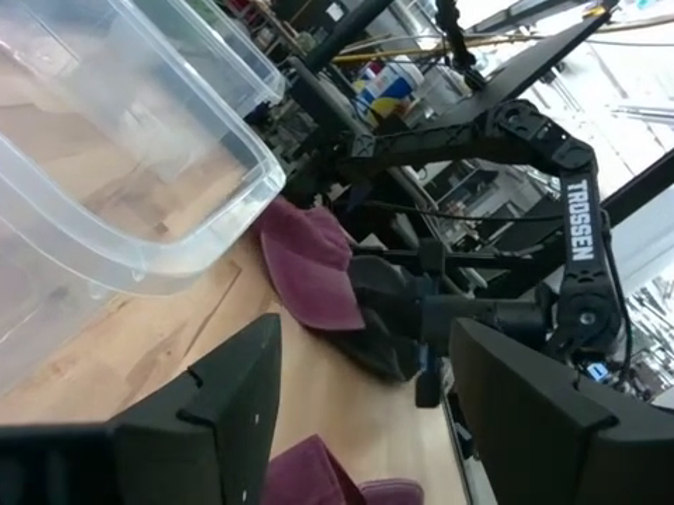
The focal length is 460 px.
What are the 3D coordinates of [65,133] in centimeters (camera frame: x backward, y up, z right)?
(-38.5, 10.2, -23.4)

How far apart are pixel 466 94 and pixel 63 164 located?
99.2cm

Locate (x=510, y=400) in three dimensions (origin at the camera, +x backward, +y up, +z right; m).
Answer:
(-0.079, -0.026, 0.030)

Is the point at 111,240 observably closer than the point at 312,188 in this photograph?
Yes

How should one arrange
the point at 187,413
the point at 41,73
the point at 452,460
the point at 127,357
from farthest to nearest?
the point at 452,460, the point at 41,73, the point at 127,357, the point at 187,413

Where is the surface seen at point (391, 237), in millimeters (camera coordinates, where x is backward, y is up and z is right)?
(-1106, 35, 130)

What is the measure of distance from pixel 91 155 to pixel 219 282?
0.159 meters

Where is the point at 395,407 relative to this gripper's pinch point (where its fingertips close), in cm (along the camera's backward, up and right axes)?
(-44.2, -16.9, 6.2)

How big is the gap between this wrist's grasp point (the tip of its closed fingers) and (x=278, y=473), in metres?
0.170

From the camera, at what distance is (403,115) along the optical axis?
1163 millimetres

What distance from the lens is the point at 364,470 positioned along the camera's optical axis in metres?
0.410

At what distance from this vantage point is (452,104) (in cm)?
115.8

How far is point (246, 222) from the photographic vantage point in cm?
17.2

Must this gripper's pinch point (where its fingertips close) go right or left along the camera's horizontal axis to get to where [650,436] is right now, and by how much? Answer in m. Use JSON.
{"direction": "right", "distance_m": 0.030}

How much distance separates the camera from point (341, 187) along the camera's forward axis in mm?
770

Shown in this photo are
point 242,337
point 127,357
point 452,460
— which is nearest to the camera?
point 242,337

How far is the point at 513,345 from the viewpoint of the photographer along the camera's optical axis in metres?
0.089

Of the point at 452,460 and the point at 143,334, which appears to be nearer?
the point at 143,334

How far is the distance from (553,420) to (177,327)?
12.40 inches

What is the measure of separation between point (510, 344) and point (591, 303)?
412 millimetres

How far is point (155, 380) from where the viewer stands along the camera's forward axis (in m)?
0.291

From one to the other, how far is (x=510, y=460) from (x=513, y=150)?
0.532 meters

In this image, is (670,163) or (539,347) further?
(670,163)

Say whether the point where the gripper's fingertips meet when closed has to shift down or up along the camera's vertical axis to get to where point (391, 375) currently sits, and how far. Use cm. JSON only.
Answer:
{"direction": "down", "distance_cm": 13.8}

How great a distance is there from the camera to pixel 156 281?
115 mm

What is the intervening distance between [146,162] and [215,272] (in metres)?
0.139

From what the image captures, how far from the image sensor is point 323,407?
1.403ft
